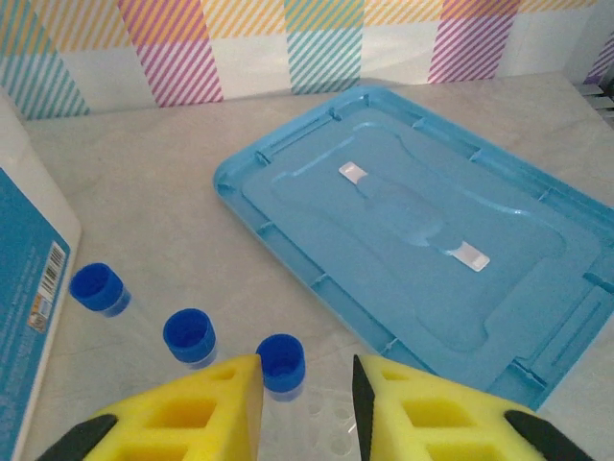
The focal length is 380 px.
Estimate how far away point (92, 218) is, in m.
0.373
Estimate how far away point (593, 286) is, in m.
0.294
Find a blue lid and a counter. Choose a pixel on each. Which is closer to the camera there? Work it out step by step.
Blue lid: pixel (413, 250), depth ~ 32.4 cm
Counter: pixel (145, 173), depth ~ 40.9 cm
Compare the depths: 32.4 < 40.9
Closer: blue lid
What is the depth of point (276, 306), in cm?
30.5
